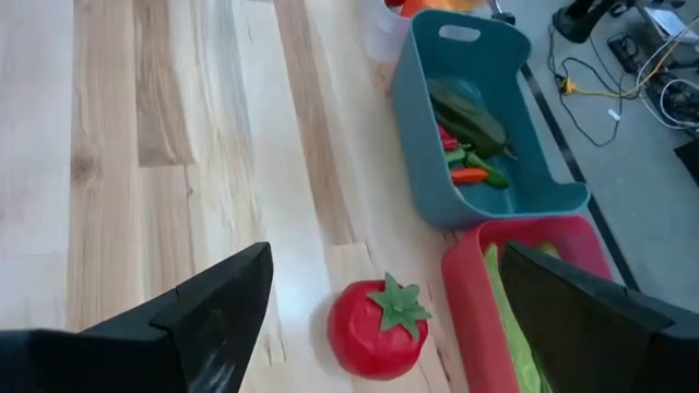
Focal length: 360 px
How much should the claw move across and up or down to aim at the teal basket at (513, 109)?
Right: 6.2 inches; up: 0.5 inches.
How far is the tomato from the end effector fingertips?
Approximately 5.0 inches.
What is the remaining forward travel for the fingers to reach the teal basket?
Approximately 11.3 inches.
